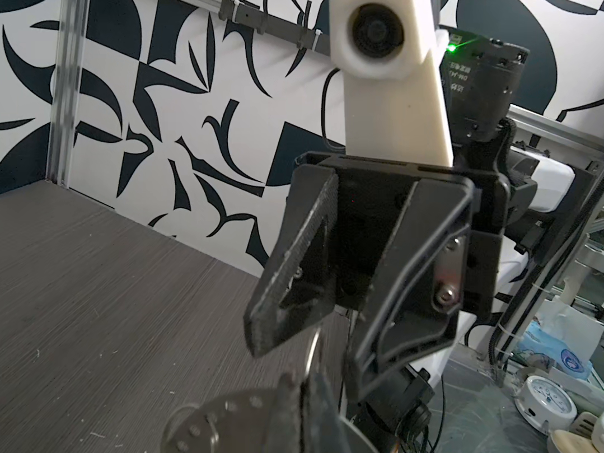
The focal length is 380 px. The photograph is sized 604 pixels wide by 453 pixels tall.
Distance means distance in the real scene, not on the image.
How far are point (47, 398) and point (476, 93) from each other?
0.530 m

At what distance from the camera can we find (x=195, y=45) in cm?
70.7

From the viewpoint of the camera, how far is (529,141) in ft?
2.127

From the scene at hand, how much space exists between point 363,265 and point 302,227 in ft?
0.176

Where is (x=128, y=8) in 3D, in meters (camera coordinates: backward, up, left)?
(-0.707, 0.409, 0.348)

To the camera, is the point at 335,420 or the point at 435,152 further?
the point at 435,152

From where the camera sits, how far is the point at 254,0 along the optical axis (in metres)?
0.654

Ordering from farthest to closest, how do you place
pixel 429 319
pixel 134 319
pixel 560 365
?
pixel 560 365 → pixel 134 319 → pixel 429 319

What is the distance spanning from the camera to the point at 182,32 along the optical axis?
0.703 meters

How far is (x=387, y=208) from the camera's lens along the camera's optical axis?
0.540 ft

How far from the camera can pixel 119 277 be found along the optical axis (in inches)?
25.58

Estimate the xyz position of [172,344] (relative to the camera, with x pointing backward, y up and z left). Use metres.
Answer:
(-0.577, -0.160, 0.192)

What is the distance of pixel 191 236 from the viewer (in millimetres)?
864

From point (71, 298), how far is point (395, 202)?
583mm

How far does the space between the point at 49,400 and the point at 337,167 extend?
47.0cm

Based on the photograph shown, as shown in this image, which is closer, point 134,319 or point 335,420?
point 335,420

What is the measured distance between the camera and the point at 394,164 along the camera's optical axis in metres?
0.171
